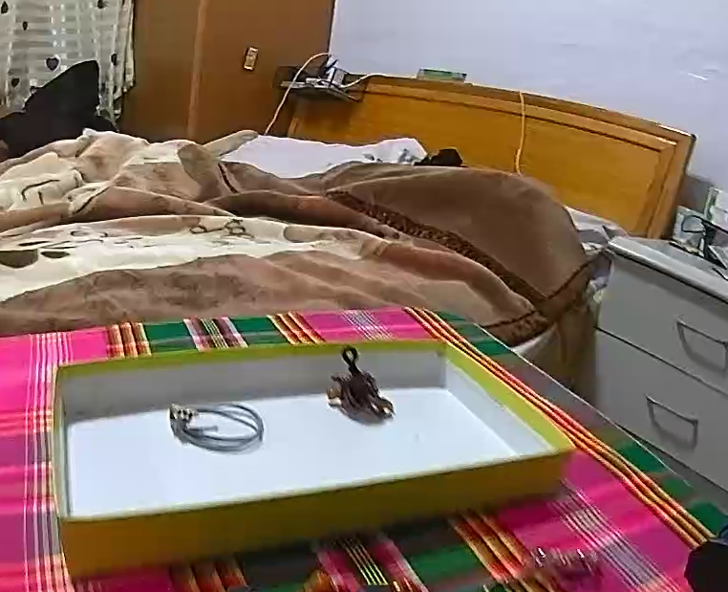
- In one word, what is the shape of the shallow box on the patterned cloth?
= Rectangular
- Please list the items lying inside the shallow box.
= A grey coiled cable, a dark brown bundle
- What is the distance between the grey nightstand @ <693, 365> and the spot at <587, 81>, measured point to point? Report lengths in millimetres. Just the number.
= 901
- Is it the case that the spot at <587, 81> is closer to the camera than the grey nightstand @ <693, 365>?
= No.
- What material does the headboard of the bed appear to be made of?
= Wood
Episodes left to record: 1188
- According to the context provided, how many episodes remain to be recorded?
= 1188 episodes
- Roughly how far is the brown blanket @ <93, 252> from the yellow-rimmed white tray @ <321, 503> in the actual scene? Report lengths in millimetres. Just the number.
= 701
